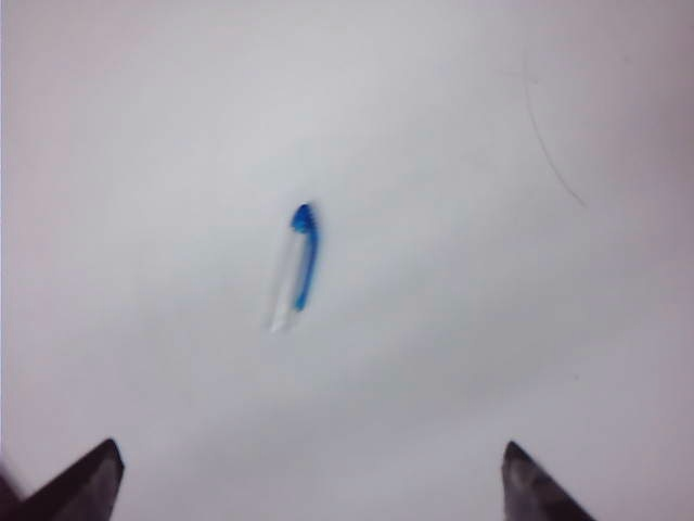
Operator: Distance of point 525,183 from the lens?
1. 22.4 centimetres
2. 45.5 centimetres
3. 11.0 centimetres
Robot: 1
Operator: Measure how far point 634,84 and point 3,73 are from each other.
1. 60.1 centimetres
2. 29.2 centimetres
Robot: 2
Operator: Point 177,382 is less than 50 centimetres from camera, true?
1. Yes
2. No
Robot: 1
Operator: does point 420,185 sit further than 50 centimetres away from the lens
1. No
2. Yes
Robot: 1
